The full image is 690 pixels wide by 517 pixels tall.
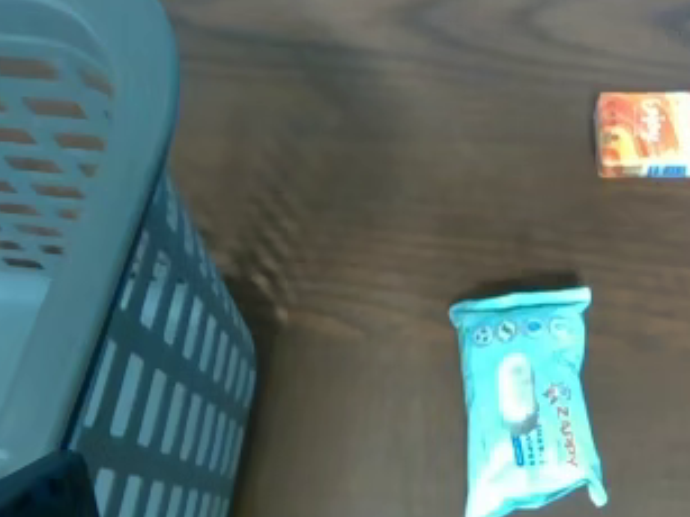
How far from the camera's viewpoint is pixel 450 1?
1.812 ft

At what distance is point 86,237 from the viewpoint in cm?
19.1

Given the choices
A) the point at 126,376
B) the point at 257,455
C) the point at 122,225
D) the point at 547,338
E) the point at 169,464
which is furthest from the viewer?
the point at 257,455

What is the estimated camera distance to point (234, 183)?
0.523 meters

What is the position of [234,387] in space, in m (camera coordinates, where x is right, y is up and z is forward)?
(-0.056, -0.067, 0.393)

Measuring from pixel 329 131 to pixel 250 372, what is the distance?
0.624 feet

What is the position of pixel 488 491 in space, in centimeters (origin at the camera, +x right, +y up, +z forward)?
(7.9, -12.7, 39.5)

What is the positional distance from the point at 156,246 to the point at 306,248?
23.8 centimetres

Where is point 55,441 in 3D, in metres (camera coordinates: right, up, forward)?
(-0.065, -0.041, 0.175)

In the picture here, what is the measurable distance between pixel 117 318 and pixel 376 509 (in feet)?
0.790

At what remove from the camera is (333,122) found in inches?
20.79

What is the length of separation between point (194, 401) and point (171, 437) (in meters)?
0.022

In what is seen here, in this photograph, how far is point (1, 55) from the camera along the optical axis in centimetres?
26.7

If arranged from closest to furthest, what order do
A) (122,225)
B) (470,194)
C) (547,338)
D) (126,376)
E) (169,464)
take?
(122,225) < (126,376) < (169,464) < (547,338) < (470,194)

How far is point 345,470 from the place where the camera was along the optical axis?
43.6 centimetres

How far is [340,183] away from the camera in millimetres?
509

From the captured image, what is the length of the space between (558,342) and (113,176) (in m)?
0.286

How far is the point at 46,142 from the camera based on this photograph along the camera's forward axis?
323 mm

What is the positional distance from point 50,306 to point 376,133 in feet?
1.181

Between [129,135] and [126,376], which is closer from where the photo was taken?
[129,135]

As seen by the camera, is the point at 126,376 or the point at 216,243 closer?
the point at 126,376

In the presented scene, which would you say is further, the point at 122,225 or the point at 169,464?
the point at 169,464

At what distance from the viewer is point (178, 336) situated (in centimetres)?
29.6
